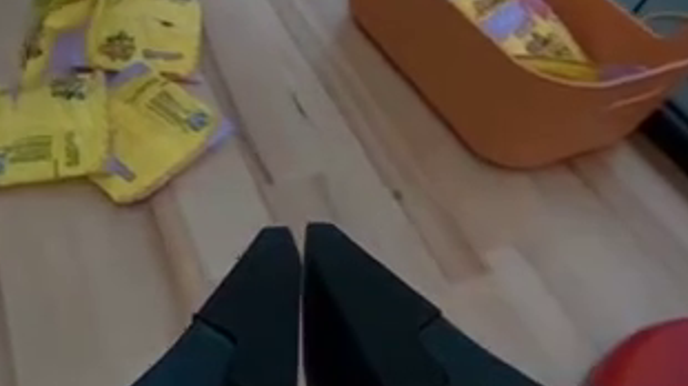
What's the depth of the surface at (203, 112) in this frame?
approximately 39.1 cm

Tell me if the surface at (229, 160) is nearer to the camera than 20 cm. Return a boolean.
false

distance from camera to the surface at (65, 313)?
approximately 30.9 cm

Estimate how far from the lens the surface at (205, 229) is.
approximately 35.7 cm

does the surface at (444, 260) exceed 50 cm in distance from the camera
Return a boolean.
false

